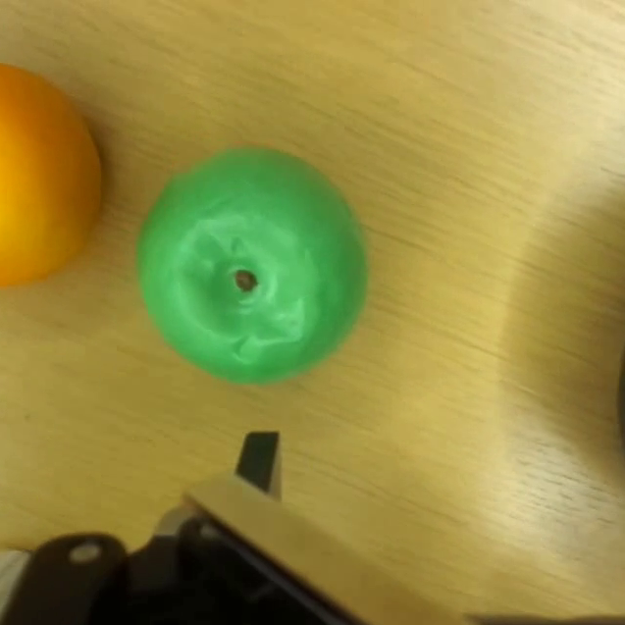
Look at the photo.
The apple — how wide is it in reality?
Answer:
Approximately 73mm.
